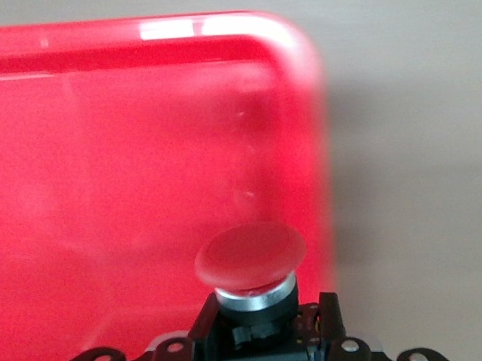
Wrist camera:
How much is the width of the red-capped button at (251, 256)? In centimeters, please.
3.9 centimeters.

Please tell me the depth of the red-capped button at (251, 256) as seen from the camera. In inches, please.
5.3 inches.

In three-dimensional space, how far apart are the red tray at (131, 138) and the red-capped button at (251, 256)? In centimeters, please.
14.3 centimeters.

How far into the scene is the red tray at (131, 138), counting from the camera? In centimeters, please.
23.9 centimeters.

